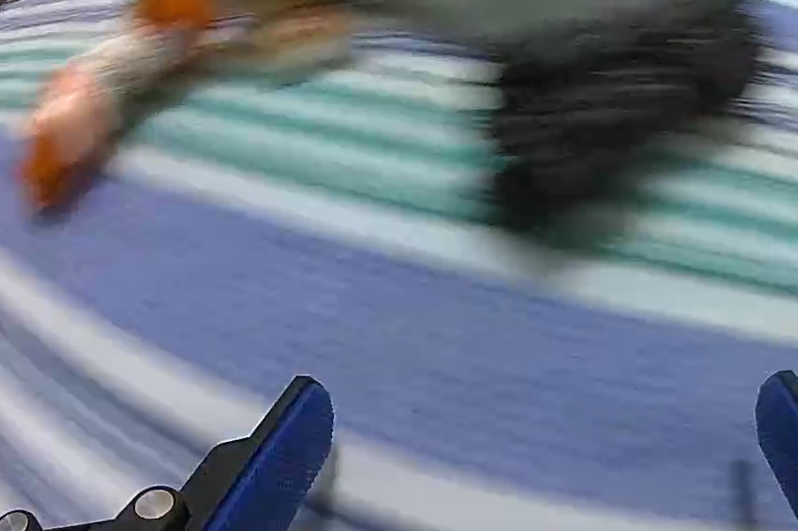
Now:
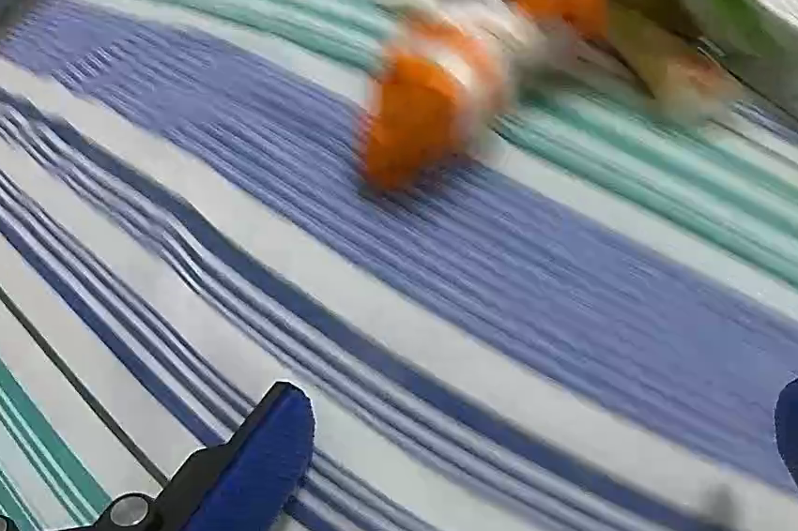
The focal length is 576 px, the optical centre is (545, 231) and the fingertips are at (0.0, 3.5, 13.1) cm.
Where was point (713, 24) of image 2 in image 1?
out of view
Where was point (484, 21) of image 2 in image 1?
[105, 49]
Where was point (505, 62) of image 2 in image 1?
[105, 80]
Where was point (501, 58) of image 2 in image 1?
[100, 78]
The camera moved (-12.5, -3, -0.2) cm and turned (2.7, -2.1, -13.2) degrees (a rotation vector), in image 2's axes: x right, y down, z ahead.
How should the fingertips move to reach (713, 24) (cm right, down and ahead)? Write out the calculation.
Match in image 1: out of view, so can't triangulate
Estimated depth ≈ 20.1 cm
Right of the camera ≈ 6.4 cm
Down from the camera ≈ -7.8 cm
Offset = (right, down, depth) - fingertips = (6.4, -7.8, 20.1) - (0.0, 3.5, 13.1) = (6.4, -11.3, 7.0) cm
Between the fingers? no
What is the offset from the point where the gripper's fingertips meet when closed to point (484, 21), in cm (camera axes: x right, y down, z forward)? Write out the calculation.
Match in image 1: (105, 49)
Lens distortion: too large to triangulate
Estimated depth ≈ 17.2 cm
Right of the camera ≈ -1.9 cm
Down from the camera ≈ -6.6 cm
Offset = (right, down, depth) - fingertips = (-1.9, -6.6, 17.2) - (0.0, 3.5, 13.1) = (-1.9, -10.1, 4.1) cm
Between the fingers? no
